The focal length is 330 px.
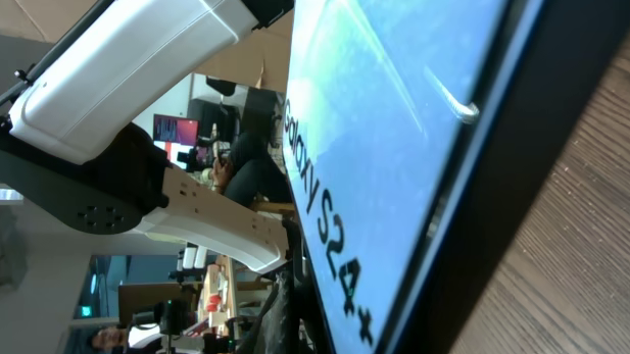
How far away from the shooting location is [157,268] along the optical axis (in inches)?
148.44

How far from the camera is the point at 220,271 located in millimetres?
1791

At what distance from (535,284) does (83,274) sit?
4308mm

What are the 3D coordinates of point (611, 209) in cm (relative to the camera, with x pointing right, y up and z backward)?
(21.8, -2.4, -24.1)

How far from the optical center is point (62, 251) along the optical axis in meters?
3.53

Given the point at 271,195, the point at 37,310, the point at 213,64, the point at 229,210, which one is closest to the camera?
the point at 229,210

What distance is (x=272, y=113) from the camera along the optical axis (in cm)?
349.8

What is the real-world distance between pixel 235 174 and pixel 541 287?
5.618ft

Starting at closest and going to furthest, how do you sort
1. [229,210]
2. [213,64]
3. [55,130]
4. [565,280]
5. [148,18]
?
[148,18] → [55,130] → [565,280] → [229,210] → [213,64]

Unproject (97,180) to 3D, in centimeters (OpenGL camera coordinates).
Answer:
(-17.4, -0.2, -26.3)

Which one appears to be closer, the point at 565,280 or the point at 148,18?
the point at 148,18

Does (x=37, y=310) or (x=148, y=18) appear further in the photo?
(x=37, y=310)

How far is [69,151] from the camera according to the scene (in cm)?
24.5

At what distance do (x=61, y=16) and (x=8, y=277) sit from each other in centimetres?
394.1

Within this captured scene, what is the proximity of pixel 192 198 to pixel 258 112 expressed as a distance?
324.4 centimetres

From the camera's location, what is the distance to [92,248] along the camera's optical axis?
3606 mm

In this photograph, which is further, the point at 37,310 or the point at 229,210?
the point at 37,310

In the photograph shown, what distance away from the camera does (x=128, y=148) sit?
0.29 m

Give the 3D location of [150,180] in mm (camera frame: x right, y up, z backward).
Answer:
(-151, -3, -303)

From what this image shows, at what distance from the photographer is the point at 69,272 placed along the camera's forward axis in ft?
11.48

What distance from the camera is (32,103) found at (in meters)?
0.22

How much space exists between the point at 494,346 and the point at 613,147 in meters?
0.20

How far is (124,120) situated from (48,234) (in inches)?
169.13
